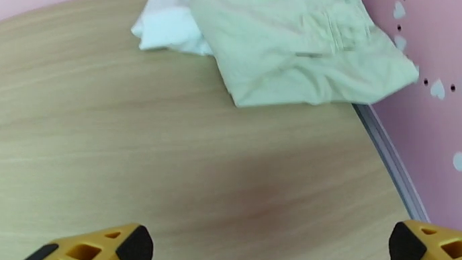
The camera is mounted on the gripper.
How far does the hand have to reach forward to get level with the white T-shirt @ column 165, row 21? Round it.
27 centimetres
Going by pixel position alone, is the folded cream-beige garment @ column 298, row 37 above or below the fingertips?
Above
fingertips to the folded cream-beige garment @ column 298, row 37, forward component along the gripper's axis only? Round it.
23 centimetres
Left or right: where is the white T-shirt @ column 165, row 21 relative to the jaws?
Left
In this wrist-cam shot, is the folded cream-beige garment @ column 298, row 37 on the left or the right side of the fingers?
Right
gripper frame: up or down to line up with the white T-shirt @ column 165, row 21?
Up
